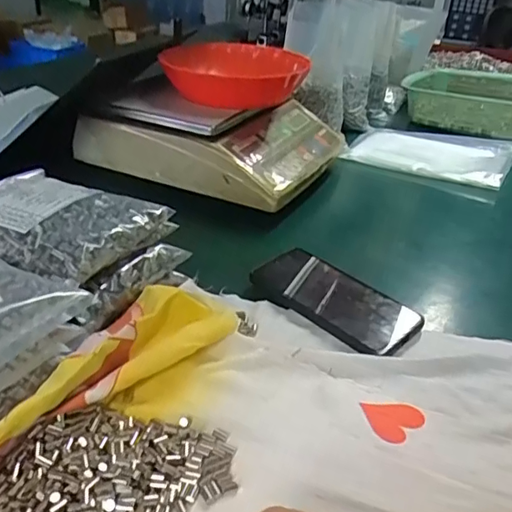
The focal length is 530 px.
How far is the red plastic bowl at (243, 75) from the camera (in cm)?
76.2
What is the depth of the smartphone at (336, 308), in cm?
51.7
